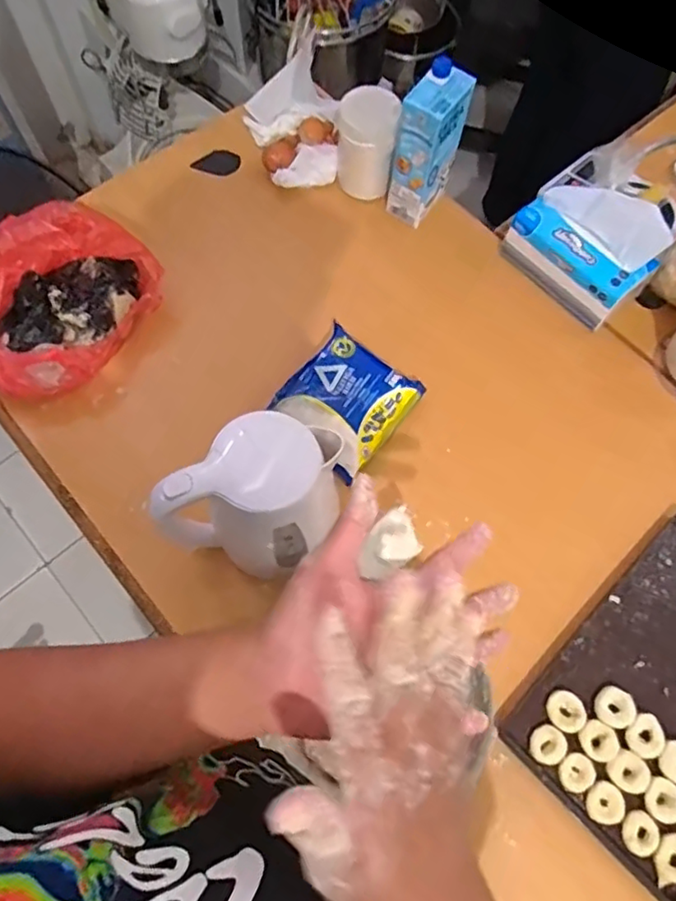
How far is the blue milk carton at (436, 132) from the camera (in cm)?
84.0
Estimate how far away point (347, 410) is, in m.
0.758
